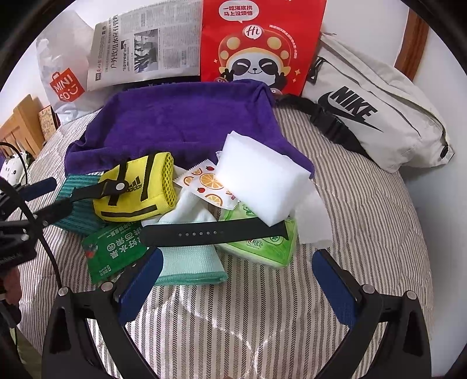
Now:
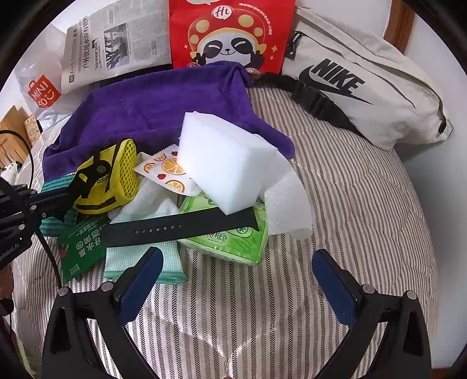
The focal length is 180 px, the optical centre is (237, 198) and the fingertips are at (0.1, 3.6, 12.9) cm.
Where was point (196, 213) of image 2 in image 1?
[236, 222]
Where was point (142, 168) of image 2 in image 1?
[182, 181]
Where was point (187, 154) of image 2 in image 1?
[230, 173]
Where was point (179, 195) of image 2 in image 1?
[216, 207]
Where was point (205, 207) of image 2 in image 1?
[244, 216]
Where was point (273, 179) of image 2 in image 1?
[302, 197]
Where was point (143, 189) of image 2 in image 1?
[182, 199]
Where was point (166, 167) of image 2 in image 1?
[203, 181]
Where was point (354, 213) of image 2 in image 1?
[361, 228]
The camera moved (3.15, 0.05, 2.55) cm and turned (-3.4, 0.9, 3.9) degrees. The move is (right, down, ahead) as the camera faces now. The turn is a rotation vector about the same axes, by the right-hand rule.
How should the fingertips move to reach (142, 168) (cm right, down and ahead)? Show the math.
Same point in image 1: (182, 181)
Lens distortion: too large to triangulate
Estimated depth ≈ 14.5 cm
Right of the camera ≈ -8.6 cm
Down from the camera ≈ -2.7 cm
Offset = (right, down, depth) - fingertips = (-8.6, -2.7, 14.5) - (0.1, 3.6, 12.9) = (-8.7, -6.3, 1.6) cm
Would closing now pinch that exact spot? no
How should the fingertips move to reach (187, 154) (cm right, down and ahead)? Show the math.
Same point in image 1: (230, 173)
Lens distortion: too large to triangulate
Estimated depth ≈ 14.1 cm
Right of the camera ≈ -4.1 cm
Down from the camera ≈ -3.6 cm
Offset = (right, down, depth) - fingertips = (-4.1, -3.6, 14.1) - (0.1, 3.6, 12.9) = (-4.2, -7.2, 1.2) cm
Would closing now pinch that exact spot? no
